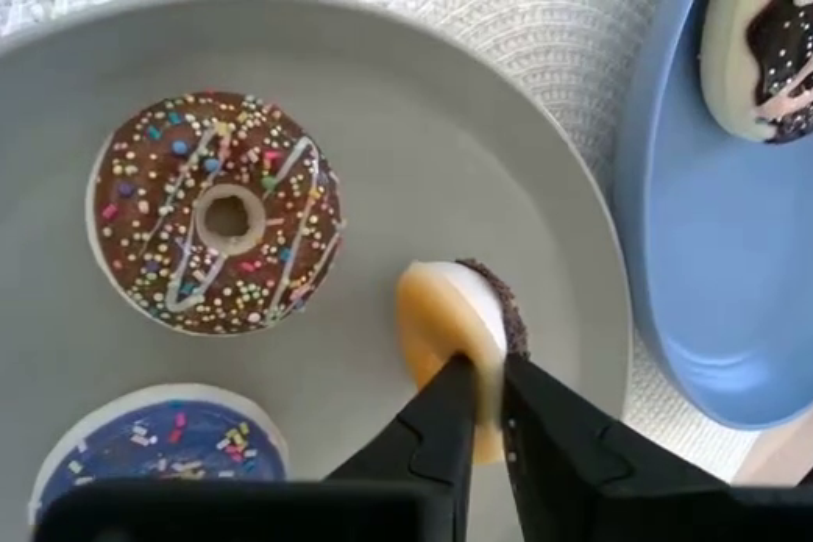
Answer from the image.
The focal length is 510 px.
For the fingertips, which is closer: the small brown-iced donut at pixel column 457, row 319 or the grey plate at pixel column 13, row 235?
The small brown-iced donut.
